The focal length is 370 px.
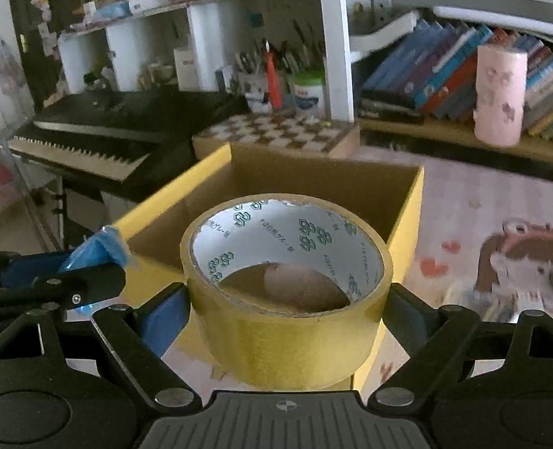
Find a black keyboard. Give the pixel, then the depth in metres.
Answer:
(97,151), 0.795 metres

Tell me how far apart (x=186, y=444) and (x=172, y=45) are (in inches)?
53.06

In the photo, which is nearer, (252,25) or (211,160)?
(211,160)

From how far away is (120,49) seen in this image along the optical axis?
1.045 meters

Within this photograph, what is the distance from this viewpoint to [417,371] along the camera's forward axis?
0.209ft

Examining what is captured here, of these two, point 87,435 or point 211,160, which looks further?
point 211,160

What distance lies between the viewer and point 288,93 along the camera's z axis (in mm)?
858

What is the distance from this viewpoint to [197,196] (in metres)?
0.415

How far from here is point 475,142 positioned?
570 millimetres

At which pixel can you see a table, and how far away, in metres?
[523, 192], 0.488 metres

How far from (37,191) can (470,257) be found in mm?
2646

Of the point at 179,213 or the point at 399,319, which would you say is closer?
the point at 399,319

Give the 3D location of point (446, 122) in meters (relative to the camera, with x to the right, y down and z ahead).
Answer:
(0.321, -0.189, 0.635)

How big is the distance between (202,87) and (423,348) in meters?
0.948

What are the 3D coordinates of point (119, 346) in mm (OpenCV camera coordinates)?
(-34, 27, 73)

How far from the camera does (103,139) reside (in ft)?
2.760

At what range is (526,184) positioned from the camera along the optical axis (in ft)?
1.646

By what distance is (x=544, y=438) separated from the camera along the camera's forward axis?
0.040m

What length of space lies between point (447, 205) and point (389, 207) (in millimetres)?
162
